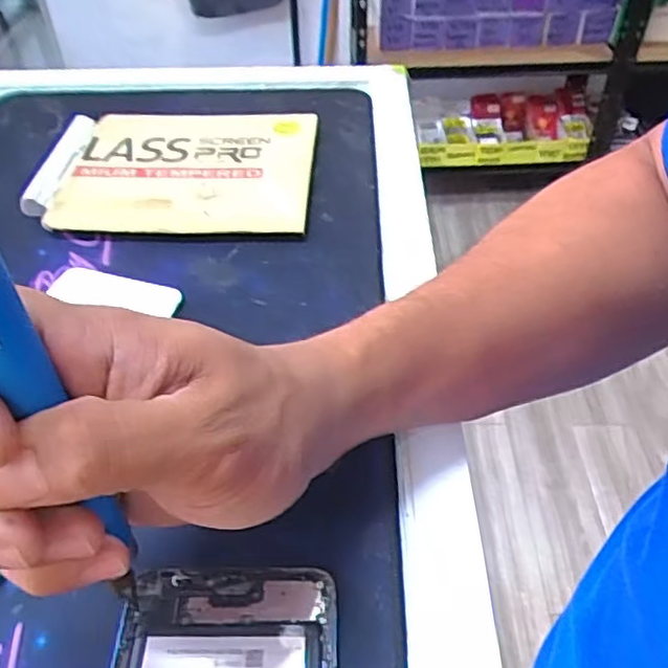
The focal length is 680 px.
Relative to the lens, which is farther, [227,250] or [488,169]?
[488,169]

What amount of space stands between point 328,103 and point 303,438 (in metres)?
0.366

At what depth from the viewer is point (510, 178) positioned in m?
2.136

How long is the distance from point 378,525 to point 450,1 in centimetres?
181.2

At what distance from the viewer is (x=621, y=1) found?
1819mm

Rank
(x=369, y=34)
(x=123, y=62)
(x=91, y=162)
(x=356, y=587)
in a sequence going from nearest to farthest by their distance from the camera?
(x=356, y=587) < (x=91, y=162) < (x=369, y=34) < (x=123, y=62)

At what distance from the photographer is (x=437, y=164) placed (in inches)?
80.11

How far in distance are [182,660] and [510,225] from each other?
0.226 meters

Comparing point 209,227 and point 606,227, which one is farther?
point 209,227

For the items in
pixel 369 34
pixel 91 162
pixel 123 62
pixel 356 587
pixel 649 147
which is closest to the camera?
pixel 356 587

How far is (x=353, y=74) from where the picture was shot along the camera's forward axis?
541mm

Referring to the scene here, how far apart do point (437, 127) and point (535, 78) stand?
0.314 meters

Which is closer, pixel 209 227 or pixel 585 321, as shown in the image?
pixel 585 321

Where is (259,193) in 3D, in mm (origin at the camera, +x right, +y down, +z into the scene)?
(-46, -86, 417)

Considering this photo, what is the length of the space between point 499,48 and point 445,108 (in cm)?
23.2

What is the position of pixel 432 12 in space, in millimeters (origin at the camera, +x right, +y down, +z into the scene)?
(262, -853, 1799)

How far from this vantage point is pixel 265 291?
0.365m

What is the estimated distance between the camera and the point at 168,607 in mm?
240

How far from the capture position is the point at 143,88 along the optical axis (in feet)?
1.737

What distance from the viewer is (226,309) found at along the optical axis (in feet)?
1.168

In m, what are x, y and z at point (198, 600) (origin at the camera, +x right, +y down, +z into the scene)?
(-0.048, 0.095, 0.242)

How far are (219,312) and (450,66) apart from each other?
67.15 inches

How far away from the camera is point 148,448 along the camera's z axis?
165 millimetres
